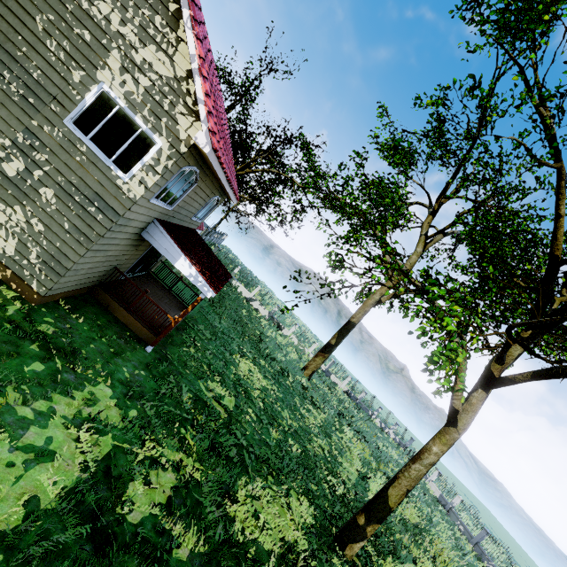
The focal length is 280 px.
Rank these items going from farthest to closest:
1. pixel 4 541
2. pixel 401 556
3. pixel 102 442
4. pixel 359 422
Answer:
pixel 359 422, pixel 401 556, pixel 102 442, pixel 4 541

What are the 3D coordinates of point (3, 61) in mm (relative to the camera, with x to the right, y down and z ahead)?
(-6719, -5318, 6793)

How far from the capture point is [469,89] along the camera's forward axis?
16.6 m

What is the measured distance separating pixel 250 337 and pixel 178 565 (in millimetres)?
16545

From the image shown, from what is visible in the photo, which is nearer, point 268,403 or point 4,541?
point 4,541

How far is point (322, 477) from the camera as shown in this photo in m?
13.0

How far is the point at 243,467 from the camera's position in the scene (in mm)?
9234

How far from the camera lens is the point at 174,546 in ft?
18.6

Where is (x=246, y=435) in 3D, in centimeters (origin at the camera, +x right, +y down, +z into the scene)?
(-138, 570, 1063)

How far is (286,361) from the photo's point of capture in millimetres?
24031

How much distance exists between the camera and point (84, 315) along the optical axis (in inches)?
349

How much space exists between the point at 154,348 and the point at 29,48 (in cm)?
897

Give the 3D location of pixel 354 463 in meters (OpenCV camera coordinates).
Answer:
(4.55, 11.51, 18.09)

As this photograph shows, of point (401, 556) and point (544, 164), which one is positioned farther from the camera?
point (401, 556)

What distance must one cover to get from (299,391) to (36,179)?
61.1ft

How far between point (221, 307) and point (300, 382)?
861 centimetres

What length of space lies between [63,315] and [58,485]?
16.0 feet

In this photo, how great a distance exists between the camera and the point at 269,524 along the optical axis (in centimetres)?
818

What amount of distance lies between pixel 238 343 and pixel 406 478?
451 inches

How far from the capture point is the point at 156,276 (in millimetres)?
14883

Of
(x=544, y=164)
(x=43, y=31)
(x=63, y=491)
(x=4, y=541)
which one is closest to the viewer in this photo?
(x=4, y=541)

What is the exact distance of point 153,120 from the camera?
7.23 metres

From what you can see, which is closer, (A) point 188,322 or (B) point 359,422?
(A) point 188,322
